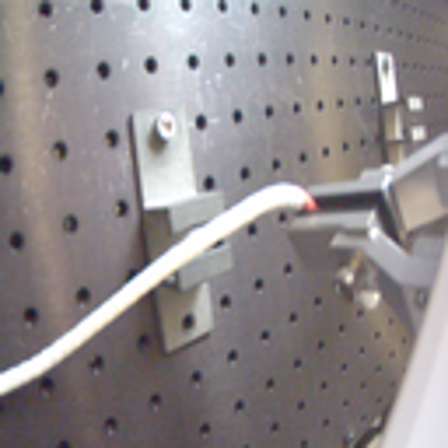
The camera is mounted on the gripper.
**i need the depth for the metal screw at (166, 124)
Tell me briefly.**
About 170 mm from the camera.

